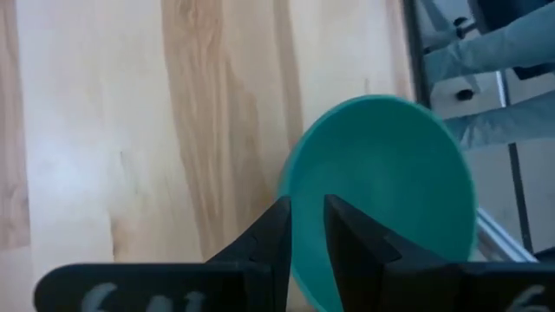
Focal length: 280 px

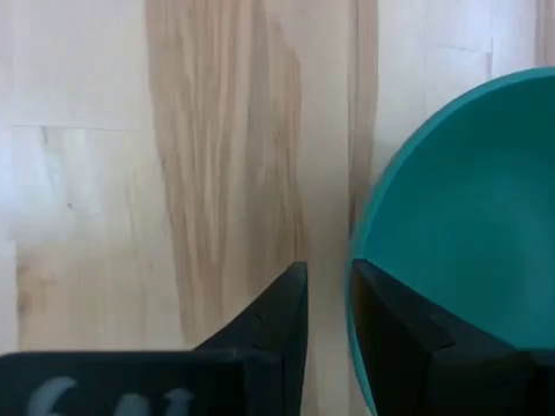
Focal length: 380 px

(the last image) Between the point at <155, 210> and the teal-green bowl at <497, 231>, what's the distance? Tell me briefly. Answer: roughly 149 mm
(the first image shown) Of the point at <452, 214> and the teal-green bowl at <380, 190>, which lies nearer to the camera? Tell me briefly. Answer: It looks like the point at <452, 214> is nearer.
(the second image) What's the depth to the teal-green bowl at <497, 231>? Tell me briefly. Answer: Somewhere near 164 mm.
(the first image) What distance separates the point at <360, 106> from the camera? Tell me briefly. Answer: It's roughly 193 mm from the lens.
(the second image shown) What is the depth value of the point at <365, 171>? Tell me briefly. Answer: It's about 181 mm away.
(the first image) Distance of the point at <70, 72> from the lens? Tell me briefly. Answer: 187 mm, roughly.
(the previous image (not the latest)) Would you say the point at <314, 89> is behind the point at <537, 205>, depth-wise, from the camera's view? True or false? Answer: false
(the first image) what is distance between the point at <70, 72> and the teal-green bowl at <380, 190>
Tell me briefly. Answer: Estimated: 249 mm.
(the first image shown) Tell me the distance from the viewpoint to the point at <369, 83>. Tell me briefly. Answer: Somewhere near 271 mm.
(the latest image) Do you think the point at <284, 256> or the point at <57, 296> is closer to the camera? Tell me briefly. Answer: It looks like the point at <57, 296> is nearer.
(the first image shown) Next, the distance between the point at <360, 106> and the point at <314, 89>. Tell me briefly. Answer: 67 mm
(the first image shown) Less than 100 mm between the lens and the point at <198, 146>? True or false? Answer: false
